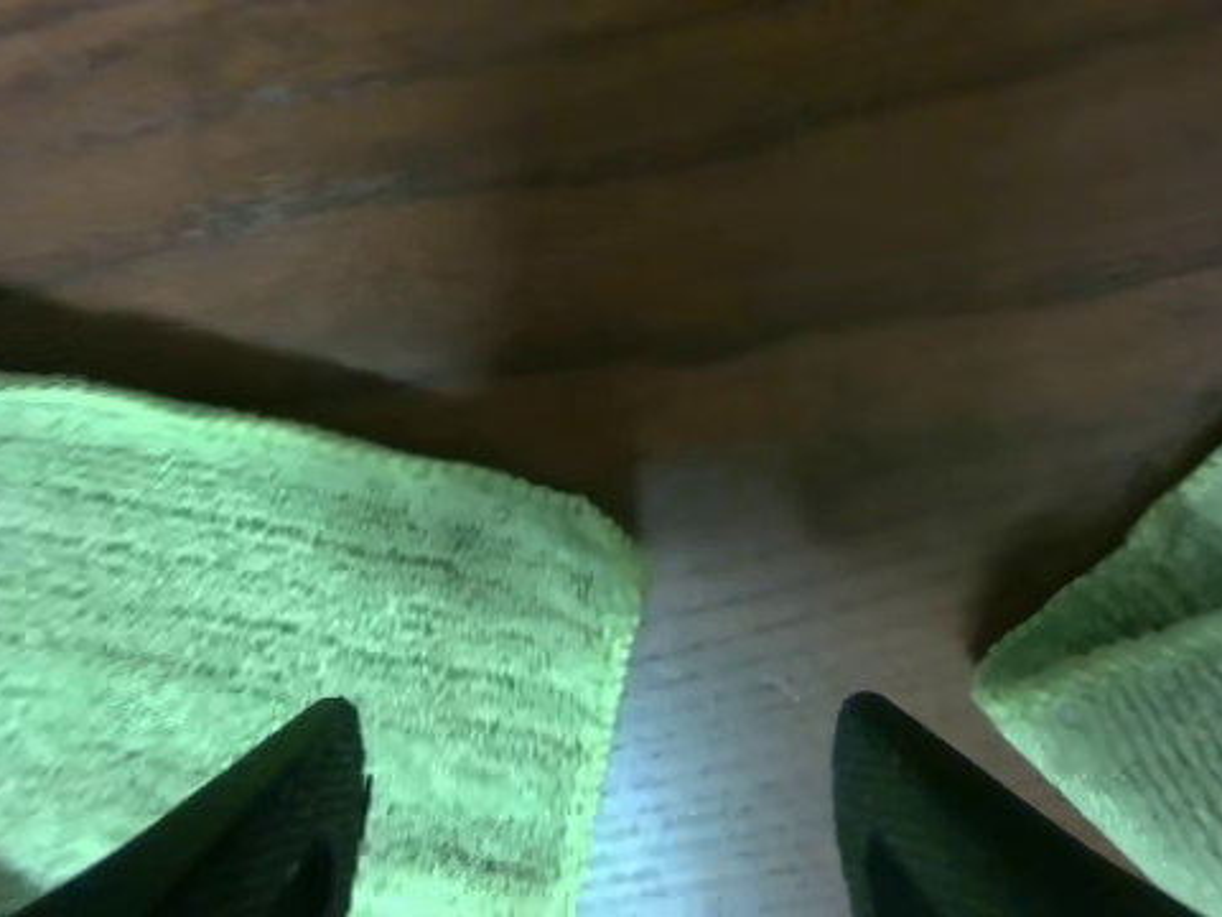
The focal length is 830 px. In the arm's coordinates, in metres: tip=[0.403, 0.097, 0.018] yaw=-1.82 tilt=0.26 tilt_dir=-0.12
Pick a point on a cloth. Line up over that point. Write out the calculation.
Cloth: pixel (100, 571)
Going straight down, the gripper lands at: (593, 669)
Gap right in the picture ≈ -0.074 m
Gap up in the picture ≈ 0.013 m
Picture right, in the arm's axes = (cos(yaw), sin(yaw)) = (cos(-1.82), sin(-1.82)) = (-0.247, -0.969)
Picture up, in the arm's axes = (-sin(yaw), cos(yaw)) = (0.969, -0.247)
Move = gap right × picture right + gap up × picture up = -0.074 × (-0.247, -0.969) + 0.013 × (0.969, -0.247) = (0.031, 0.068) m
Target = tip + move = (0.403, 0.097) + (0.031, 0.068) = (0.434, 0.165) m
Distance to move = √(0.031² + 0.068²) = 0.075 m
Lined up before the move (within 0.02 m)? 0.075 ≥ 0.02, so no
